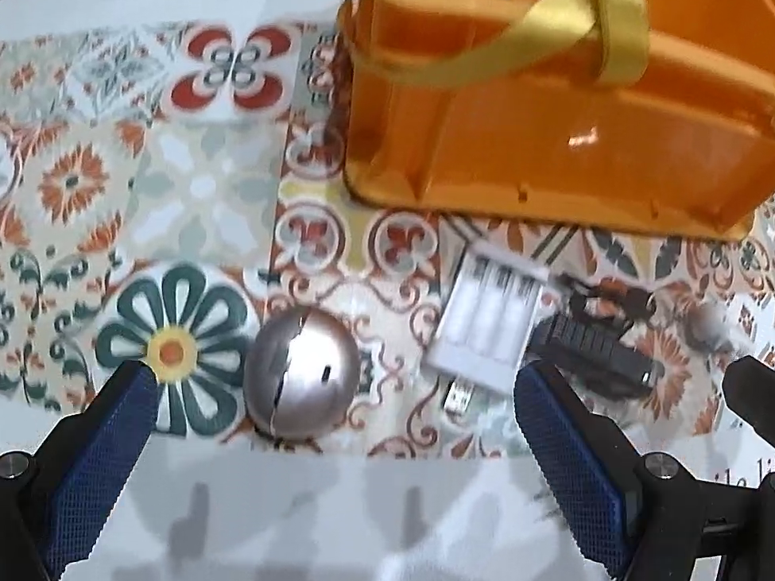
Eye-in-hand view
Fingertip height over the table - 11.4 cm
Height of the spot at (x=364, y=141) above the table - 2.0 cm
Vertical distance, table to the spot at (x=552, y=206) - 1.8 cm
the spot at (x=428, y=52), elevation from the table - 12.4 cm
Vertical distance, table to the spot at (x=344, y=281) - 0.0 cm
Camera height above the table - 24.7 cm
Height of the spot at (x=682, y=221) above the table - 1.8 cm
